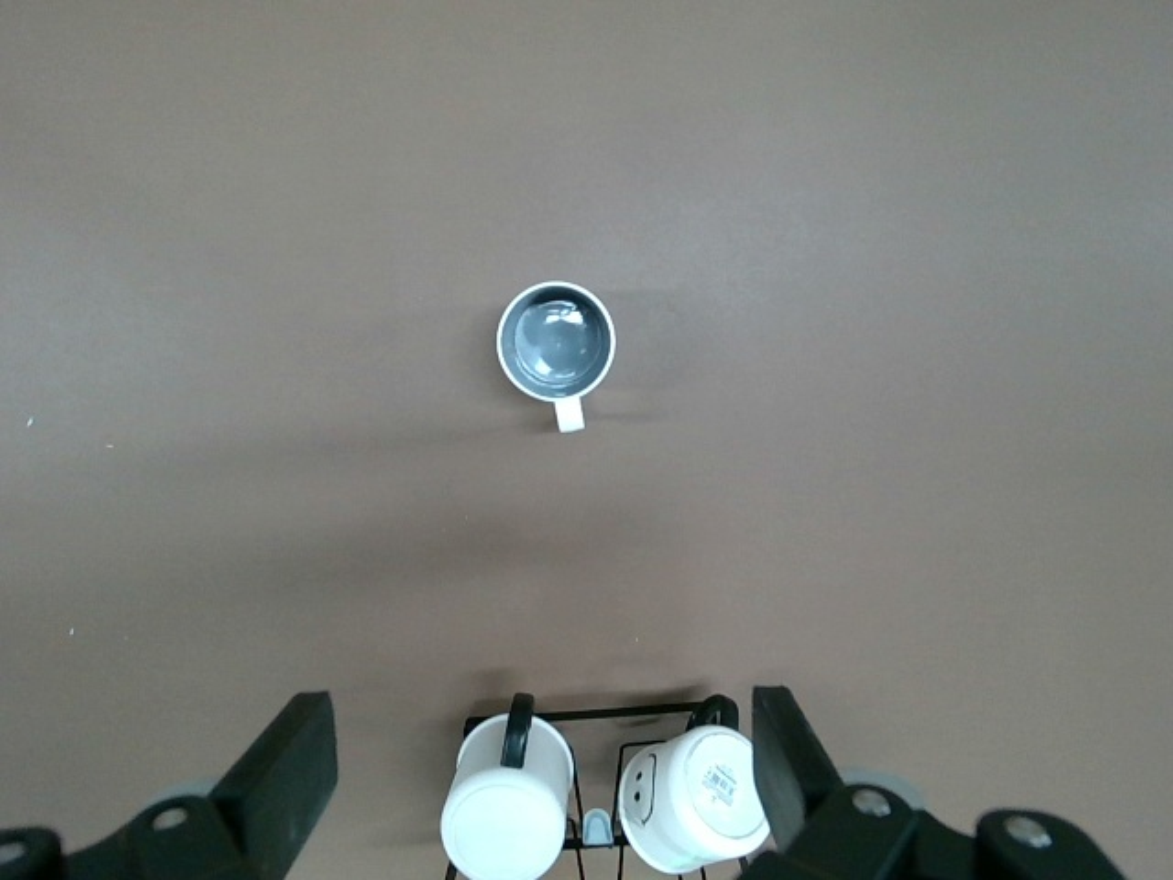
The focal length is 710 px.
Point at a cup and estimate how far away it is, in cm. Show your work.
Location: (556, 330)
Endpoints: (514, 299), (598, 384)
Apparent span = √((598 - 514)² + (384 - 299)²) = 120 px
Real span ≈ 8.8 cm
Distance from the camera = focal length × real span / apparent span = 710 × 8.8 / 120 = 52.1 cm
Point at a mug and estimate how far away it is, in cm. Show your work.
Location: (503, 824)
Endpoints: (454, 780), (567, 796)
Apparent span = √((567 - 454)² + (796 - 780)²) = 114 px
Real span ≈ 8.2 cm
Distance from the camera = focal length × real span / apparent span = 710 × 8.2 / 114 = 51.1 cm
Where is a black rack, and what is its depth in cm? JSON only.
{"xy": [682, 706], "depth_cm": 64.1}
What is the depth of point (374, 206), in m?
0.57
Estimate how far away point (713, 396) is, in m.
0.60
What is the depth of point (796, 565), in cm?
62.1
